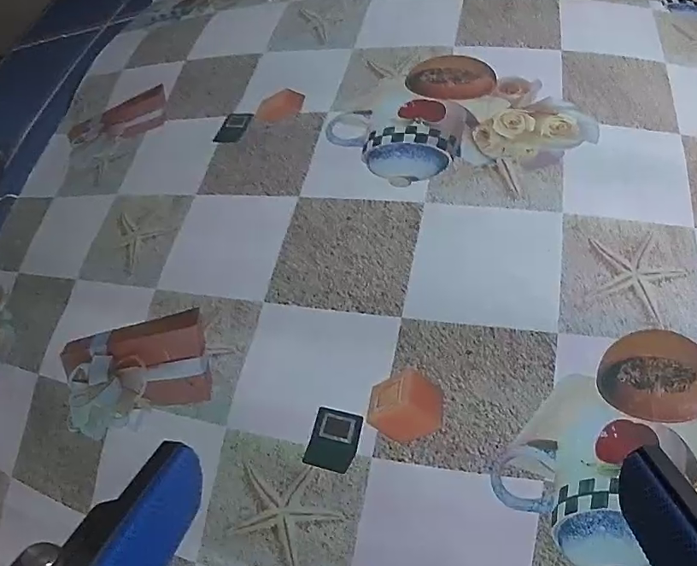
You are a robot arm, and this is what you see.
Operator: Along the viewing direction, how far away is pixel (281, 165)?
Robot: 29.1 cm
Operator: need distance pixel (314, 493) to pixel (289, 131)
Robot: 20.3 cm
Operator: What's the z-distance of pixel (645, 313) from the camera?
Robot: 19.9 cm
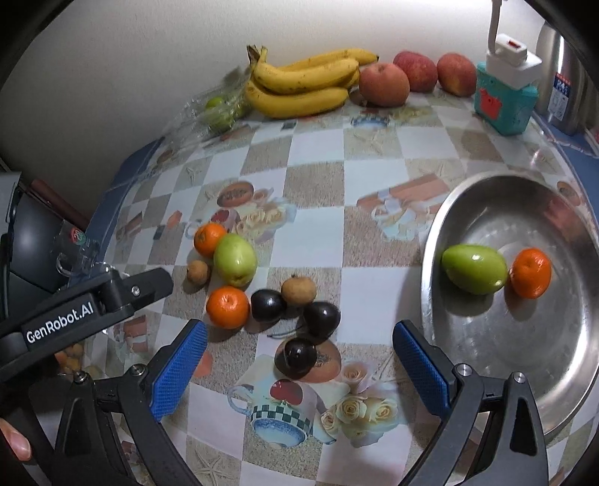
Operator: Along the viewing direction, how far away is pixel (270, 156)?
Robot: 27.7 cm
Operator: need distance pixel (307, 407) to pixel (371, 117)
Robot: 33.4 cm
Operator: What's the z-distance of pixel (307, 407) from the camera?
Robot: 15.0 cm
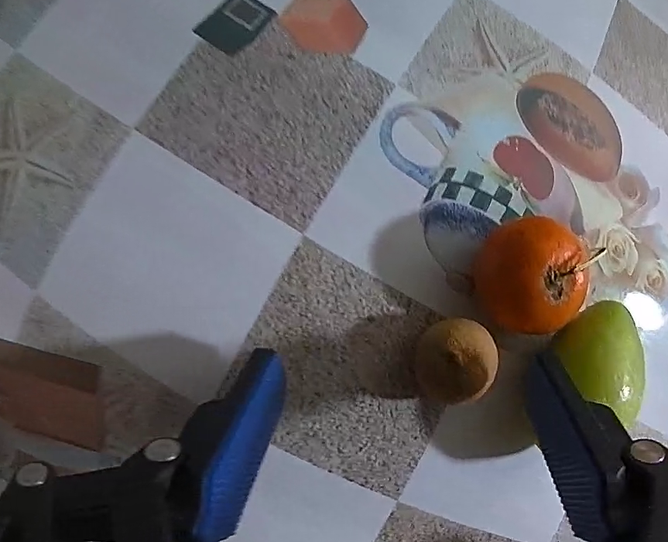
Operator: Along the viewing direction, how far away is pixel (460, 477)?
Robot: 14.8 cm
Operator: need distance pixel (306, 364) to pixel (268, 506)
Robot: 4.8 cm
Operator: What's the z-distance of pixel (577, 97) from the camera?
Robot: 16.8 cm
